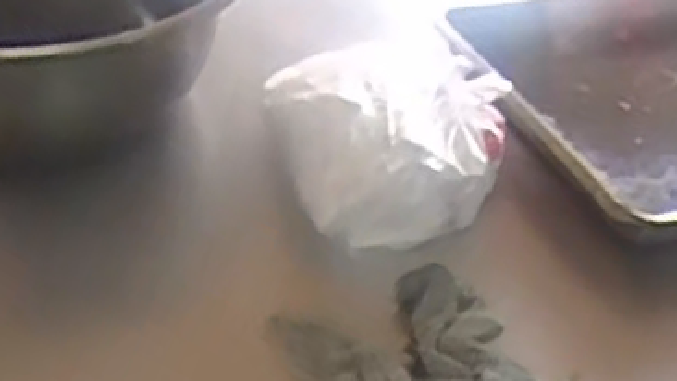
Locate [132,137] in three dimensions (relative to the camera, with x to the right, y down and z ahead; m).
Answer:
(-0.176, -0.045, 1.058)

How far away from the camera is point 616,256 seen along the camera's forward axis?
97.8 centimetres

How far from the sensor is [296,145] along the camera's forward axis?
96.5 cm

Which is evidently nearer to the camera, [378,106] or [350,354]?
[350,354]

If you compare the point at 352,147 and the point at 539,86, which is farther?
the point at 539,86

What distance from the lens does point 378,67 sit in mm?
1021

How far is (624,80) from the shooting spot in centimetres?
118.6

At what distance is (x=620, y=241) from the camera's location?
97.8cm

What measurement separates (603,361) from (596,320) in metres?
0.071

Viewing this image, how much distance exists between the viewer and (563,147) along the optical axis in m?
1.005

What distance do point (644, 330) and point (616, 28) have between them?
46.2 centimetres

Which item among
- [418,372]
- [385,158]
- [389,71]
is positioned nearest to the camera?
[418,372]

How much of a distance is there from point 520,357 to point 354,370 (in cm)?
12.7

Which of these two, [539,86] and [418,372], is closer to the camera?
[418,372]

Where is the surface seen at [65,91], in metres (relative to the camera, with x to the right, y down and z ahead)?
(-0.225, -0.082, 1.024)

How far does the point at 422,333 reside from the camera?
0.849 m

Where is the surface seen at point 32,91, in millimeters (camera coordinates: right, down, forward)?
(-251, -82, 1019)

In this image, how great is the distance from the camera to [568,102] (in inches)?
45.59

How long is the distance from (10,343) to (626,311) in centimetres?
52.2

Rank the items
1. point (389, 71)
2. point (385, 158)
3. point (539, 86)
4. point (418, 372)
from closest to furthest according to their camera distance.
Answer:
point (418, 372), point (385, 158), point (389, 71), point (539, 86)

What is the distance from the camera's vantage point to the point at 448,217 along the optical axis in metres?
0.940

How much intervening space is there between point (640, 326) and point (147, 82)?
17.80 inches

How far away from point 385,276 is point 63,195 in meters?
0.314
